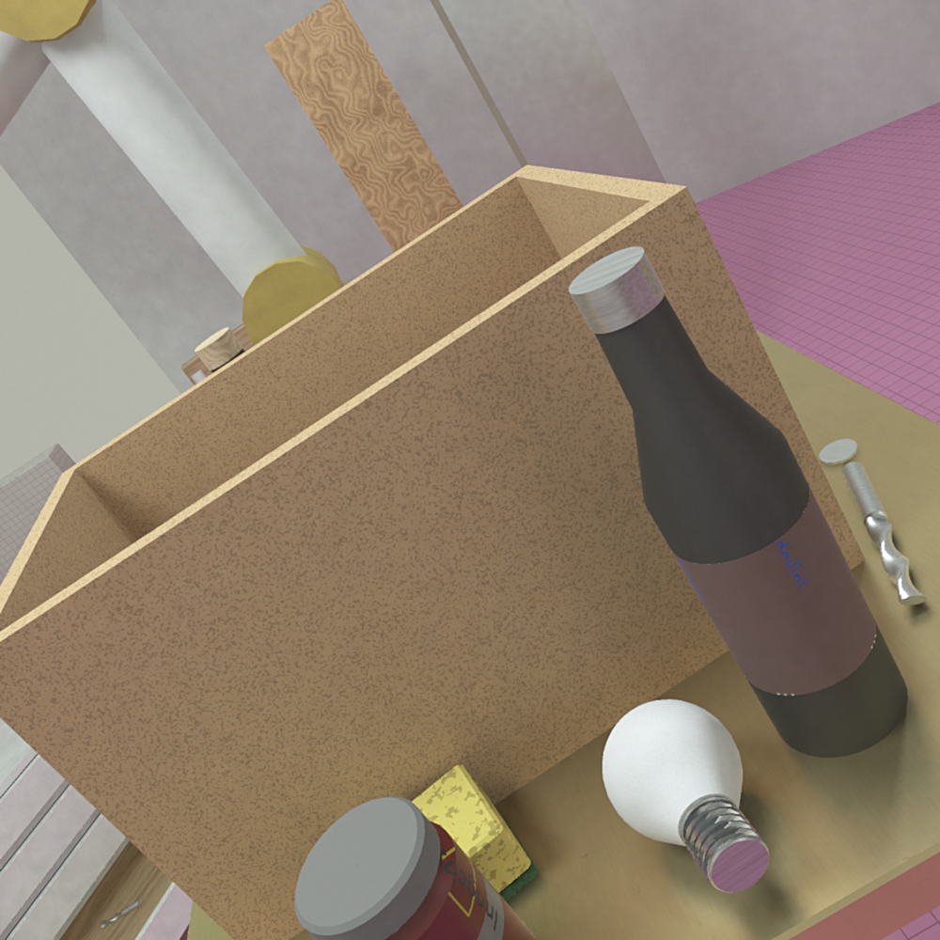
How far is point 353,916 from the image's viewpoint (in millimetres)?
333

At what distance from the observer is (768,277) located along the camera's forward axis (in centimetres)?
300.4

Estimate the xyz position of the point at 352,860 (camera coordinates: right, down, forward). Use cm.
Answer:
(-4.4, 14.5, 35.6)

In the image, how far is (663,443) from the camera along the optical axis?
356mm

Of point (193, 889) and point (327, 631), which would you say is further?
point (193, 889)

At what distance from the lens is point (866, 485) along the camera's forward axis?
1.729 ft

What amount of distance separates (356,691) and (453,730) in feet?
0.182

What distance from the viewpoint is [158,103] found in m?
0.858

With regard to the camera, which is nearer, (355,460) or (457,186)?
(355,460)

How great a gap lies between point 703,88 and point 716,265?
3.651 metres

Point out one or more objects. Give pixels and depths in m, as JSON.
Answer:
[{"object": "coin", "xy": [838, 452], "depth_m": 0.581}, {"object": "bulb", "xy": [684, 789], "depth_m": 0.381}]

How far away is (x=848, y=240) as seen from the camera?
2.912 metres

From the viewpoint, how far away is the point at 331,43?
2.426 m

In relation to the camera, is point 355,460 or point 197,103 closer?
point 355,460

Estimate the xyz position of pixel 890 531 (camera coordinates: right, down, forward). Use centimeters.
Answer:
(21.5, 3.1, 49.0)

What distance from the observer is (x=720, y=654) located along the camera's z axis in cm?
49.8

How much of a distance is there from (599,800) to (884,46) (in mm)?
3647

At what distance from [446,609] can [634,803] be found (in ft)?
0.403
